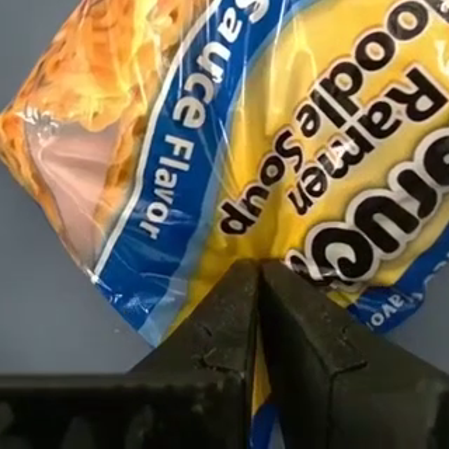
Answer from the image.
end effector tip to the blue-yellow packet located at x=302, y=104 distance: 4.3 cm
